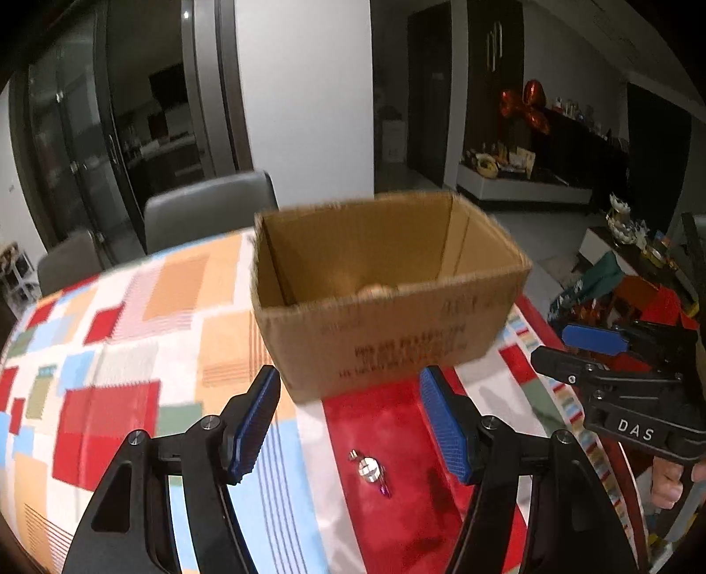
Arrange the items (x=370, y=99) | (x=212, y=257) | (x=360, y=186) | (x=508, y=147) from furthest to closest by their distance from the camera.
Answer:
(x=508, y=147) → (x=360, y=186) → (x=370, y=99) → (x=212, y=257)

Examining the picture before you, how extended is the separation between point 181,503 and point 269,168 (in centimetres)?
130.6

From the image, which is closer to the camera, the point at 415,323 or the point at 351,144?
the point at 415,323

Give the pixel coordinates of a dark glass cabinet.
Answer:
[110,132]

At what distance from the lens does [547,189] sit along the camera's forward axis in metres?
2.005

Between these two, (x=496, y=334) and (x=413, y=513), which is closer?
(x=413, y=513)

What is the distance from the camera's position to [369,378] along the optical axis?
0.854 ft

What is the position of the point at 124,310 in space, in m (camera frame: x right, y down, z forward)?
(-0.438, 0.019, 0.394)

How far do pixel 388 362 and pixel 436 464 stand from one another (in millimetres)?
116

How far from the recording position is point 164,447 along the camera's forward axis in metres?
0.064

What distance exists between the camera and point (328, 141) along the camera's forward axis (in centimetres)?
113.1

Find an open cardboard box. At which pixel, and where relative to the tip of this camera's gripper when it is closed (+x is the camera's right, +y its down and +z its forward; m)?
[388, 309], offset (0.027, -0.028, 0.057)

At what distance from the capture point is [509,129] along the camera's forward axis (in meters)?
1.838

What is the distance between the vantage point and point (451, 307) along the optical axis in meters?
0.204

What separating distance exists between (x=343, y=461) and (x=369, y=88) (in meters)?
1.364

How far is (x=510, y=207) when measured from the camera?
2.213 m

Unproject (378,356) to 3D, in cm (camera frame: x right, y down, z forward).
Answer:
(2.5, 4.9, 23.2)

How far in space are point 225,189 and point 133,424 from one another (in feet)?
1.772

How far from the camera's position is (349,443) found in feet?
0.800
